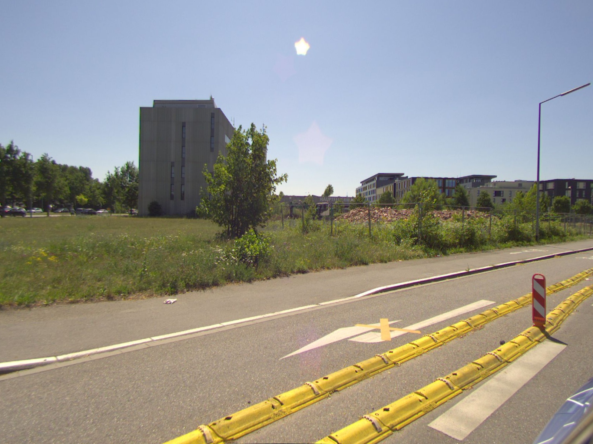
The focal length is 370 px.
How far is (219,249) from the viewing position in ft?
28.0

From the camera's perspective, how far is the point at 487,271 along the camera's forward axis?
1104 cm

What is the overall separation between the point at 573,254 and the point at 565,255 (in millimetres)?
1004

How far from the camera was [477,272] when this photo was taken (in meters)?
10.8

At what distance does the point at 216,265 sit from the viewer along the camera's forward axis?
26.8 ft

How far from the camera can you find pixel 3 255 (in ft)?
32.6

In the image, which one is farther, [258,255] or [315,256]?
[315,256]

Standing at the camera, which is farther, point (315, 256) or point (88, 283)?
point (315, 256)

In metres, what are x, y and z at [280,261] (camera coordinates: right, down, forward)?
(-0.40, 0.93, 8.95)

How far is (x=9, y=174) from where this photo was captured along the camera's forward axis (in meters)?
49.4

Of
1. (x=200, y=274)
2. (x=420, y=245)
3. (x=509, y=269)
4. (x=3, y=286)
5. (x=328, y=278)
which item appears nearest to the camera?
(x=3, y=286)

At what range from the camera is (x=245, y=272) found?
27.0ft

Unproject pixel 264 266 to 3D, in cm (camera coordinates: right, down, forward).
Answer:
(-77, 102, 866)

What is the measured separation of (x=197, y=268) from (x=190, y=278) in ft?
1.33

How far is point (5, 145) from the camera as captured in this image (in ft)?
166

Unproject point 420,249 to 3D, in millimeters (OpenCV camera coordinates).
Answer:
(4507, 969, 13604)

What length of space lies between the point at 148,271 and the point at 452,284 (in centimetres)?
677

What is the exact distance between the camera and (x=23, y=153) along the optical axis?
167ft

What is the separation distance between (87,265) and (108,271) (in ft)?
5.36

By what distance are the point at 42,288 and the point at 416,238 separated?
1246 centimetres

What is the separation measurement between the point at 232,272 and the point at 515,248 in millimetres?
16074

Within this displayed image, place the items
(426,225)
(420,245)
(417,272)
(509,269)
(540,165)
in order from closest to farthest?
1. (417,272)
2. (509,269)
3. (420,245)
4. (426,225)
5. (540,165)
